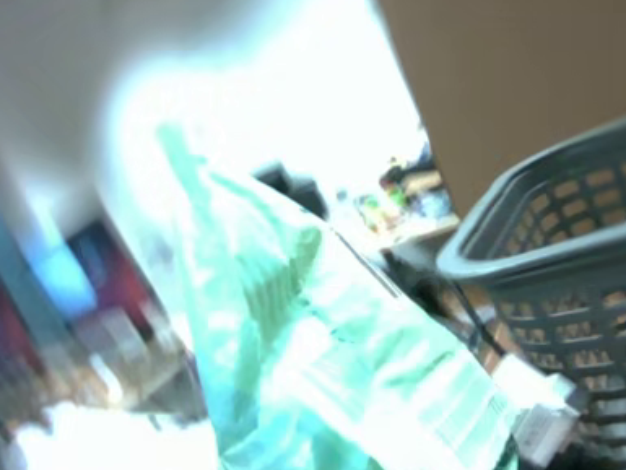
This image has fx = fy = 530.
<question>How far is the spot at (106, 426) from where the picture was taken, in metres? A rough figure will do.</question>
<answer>~0.47 metres.</answer>
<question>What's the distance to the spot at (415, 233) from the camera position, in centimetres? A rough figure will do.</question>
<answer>~208 centimetres.</answer>
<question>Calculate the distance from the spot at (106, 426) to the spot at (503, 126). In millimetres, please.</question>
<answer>~621 millimetres.</answer>
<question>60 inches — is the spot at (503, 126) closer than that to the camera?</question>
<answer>Yes.</answer>
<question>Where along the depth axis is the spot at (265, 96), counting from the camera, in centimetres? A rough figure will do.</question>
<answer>~292 centimetres.</answer>
